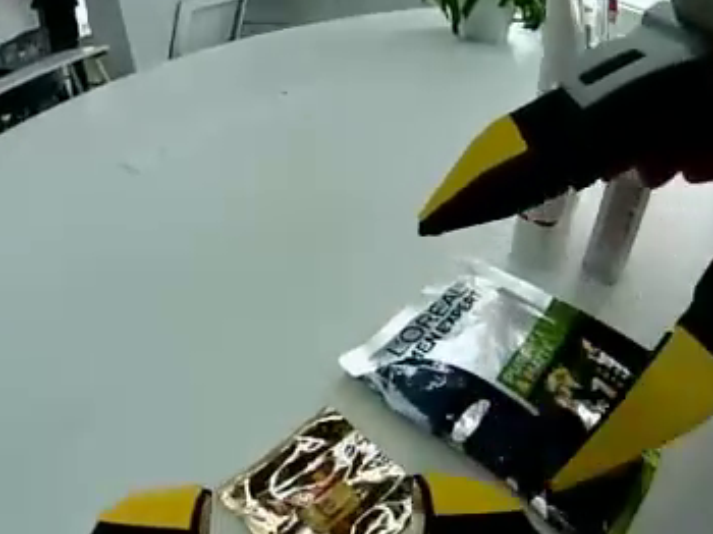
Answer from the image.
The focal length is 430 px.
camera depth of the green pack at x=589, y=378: 18.8 centimeters
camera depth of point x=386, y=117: 46.3 centimeters
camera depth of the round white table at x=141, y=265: 27.2 centimeters
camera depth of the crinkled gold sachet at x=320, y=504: 15.1 centimeters
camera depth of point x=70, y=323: 22.9 centimeters
